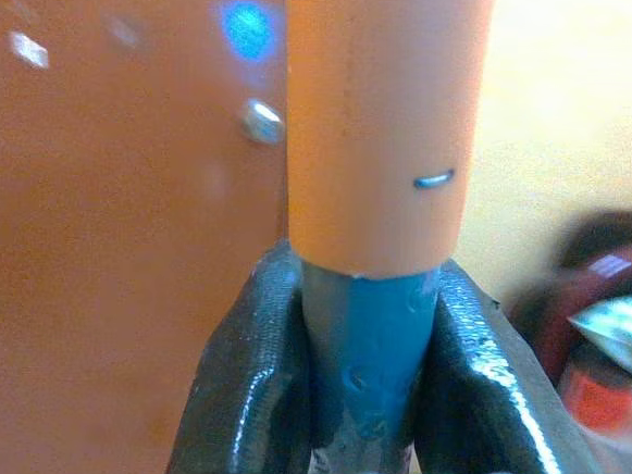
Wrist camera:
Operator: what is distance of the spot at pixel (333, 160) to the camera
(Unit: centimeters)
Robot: 5.7 cm.
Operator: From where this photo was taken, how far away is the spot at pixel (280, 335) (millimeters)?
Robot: 64 mm.
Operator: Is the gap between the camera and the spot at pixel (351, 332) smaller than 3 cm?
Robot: No.
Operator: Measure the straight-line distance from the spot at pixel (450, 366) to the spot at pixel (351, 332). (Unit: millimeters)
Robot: 15 mm.
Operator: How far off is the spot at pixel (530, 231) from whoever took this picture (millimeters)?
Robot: 873 mm.
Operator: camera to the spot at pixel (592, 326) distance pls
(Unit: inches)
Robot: 30.9 in.
